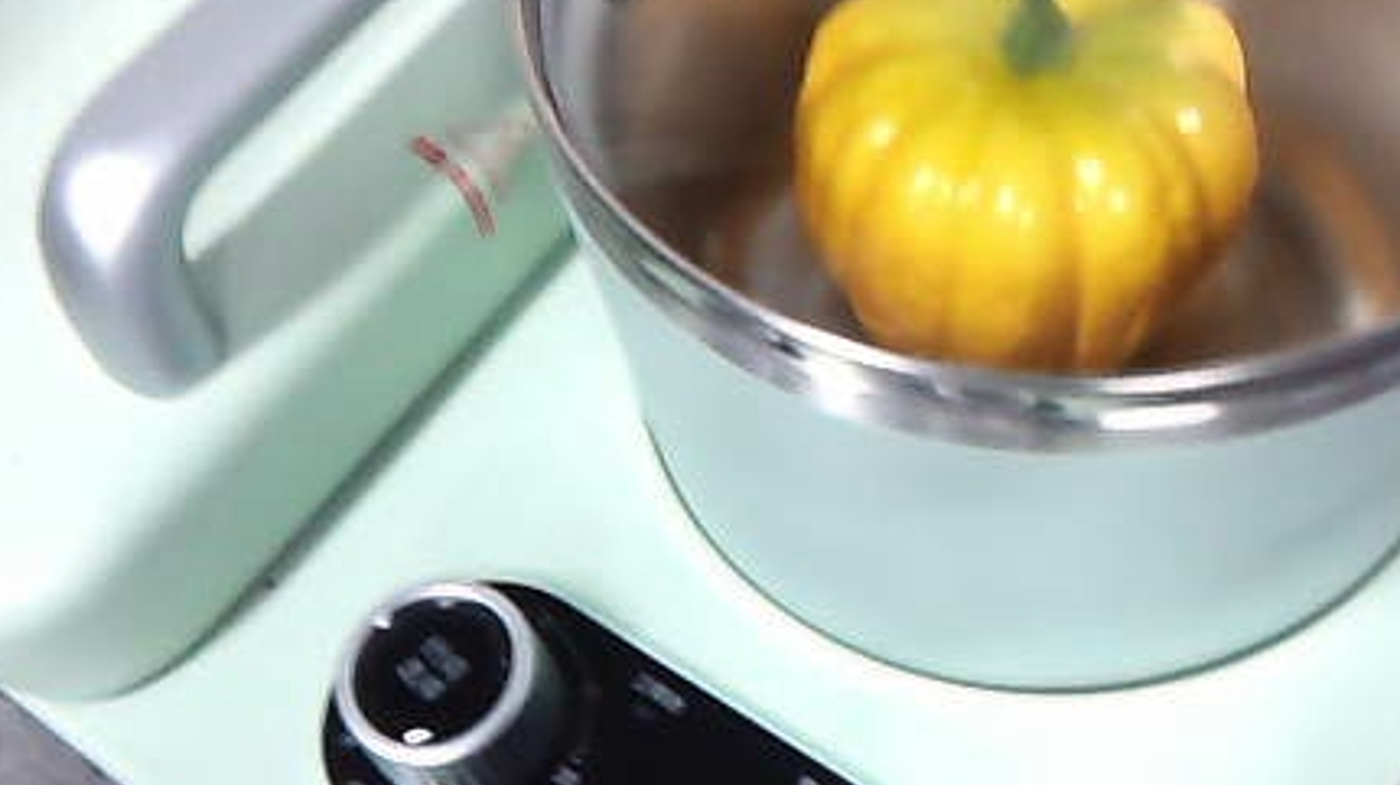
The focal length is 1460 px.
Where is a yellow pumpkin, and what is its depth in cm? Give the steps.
Position in the image: (1023, 128)
Edges: (795, 142), (1253, 170)
Apparent span = √((1253 − 795)² + (170 − 142)²) = 459 px
Real span ≈ 7.7 cm
Distance from the camera = focal length × real span / apparent span = 1460 × 7.7 / 459 = 24.5 cm
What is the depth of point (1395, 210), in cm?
25.1
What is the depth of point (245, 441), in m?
0.253
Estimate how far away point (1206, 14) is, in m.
0.250
